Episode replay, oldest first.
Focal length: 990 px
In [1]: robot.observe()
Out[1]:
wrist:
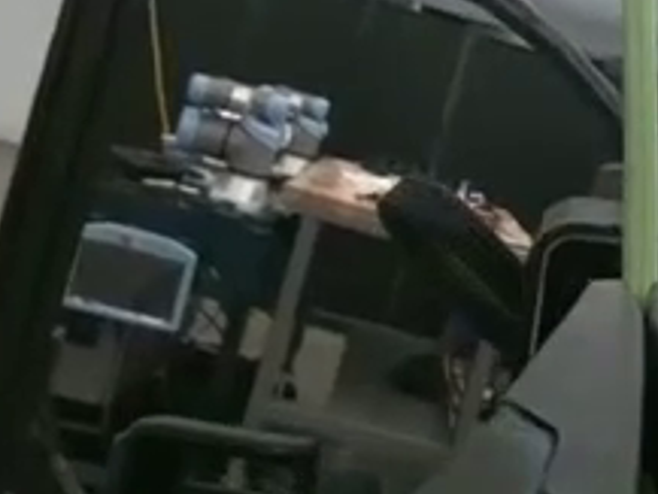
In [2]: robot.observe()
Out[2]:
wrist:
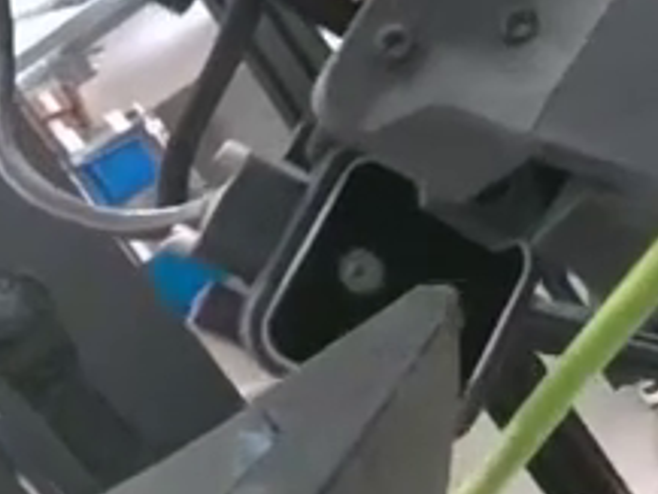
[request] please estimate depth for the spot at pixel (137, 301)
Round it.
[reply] Roughly 297cm
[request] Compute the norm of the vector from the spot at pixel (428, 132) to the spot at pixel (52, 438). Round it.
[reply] Roughly 58cm
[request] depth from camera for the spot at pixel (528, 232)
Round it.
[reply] Roughly 16cm
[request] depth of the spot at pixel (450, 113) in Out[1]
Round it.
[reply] Roughly 417cm
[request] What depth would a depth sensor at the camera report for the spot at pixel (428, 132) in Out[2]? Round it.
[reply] Roughly 14cm
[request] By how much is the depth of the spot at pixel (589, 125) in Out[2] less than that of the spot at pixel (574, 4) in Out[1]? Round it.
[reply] 452cm
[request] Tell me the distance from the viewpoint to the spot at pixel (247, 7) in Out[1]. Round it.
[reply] Roughly 436cm
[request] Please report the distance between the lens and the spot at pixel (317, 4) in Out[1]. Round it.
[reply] Roughly 434cm
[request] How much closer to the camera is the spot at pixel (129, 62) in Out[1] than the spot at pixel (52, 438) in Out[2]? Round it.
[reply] 9cm
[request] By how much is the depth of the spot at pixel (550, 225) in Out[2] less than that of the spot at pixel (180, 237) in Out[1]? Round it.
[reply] 261cm
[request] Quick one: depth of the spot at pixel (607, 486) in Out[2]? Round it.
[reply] Roughly 58cm
